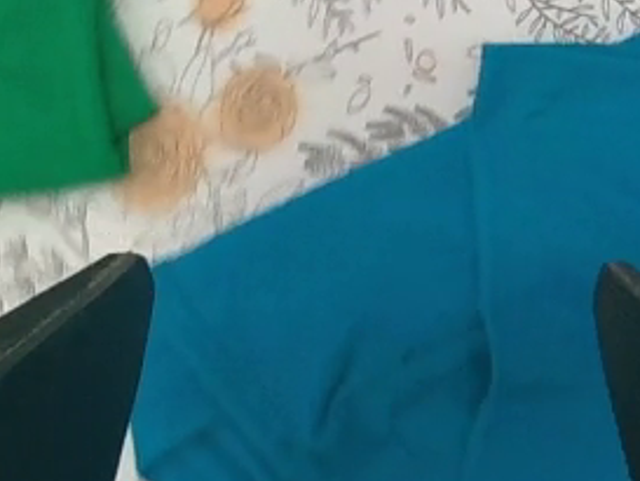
the point at <160, 172> depth from viewpoint - 30.4 cm
the point at <160, 172>–the point at <453, 465> distance - 13.1 cm
the point at <453, 465> depth (from camera) - 26.1 cm
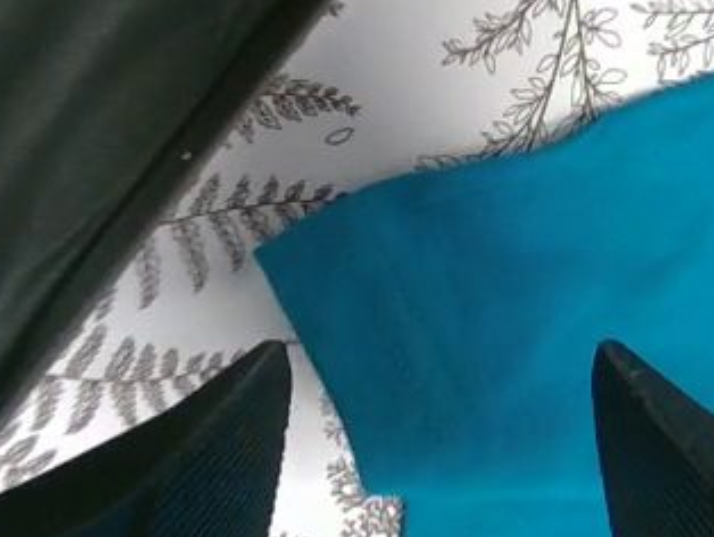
the point at <385, 497> depth from viewpoint - 19.1 cm
the point at <305, 333>–the point at <455, 517> distance - 5.6 cm
the point at <305, 333> depth (from camera) - 17.3 cm
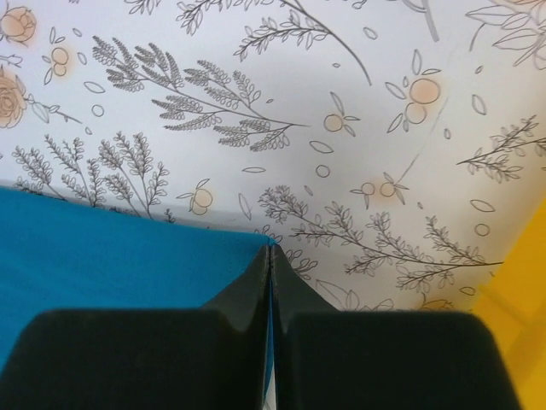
the point at <415, 89> depth from viewpoint - 14.9 cm
the point at <27, 212>–the point at <415, 89> distance - 20.5 cm
the point at <27, 212> depth (from camera) - 17.8 cm
